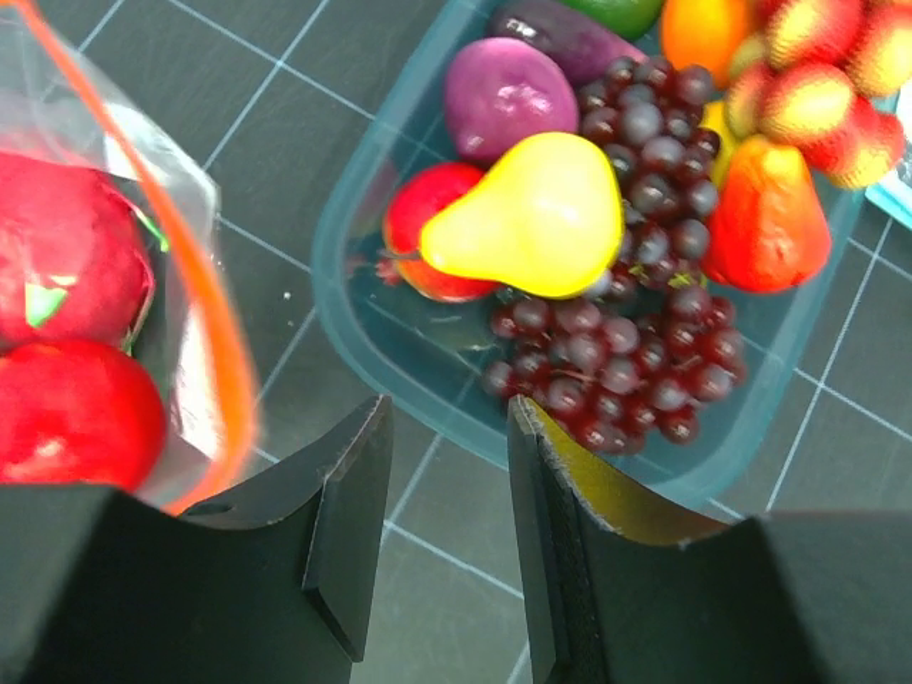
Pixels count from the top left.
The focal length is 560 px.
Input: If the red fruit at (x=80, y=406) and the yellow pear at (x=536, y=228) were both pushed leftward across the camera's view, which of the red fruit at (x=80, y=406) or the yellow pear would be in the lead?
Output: The red fruit.
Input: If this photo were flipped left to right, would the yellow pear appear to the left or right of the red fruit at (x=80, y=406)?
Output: Left.
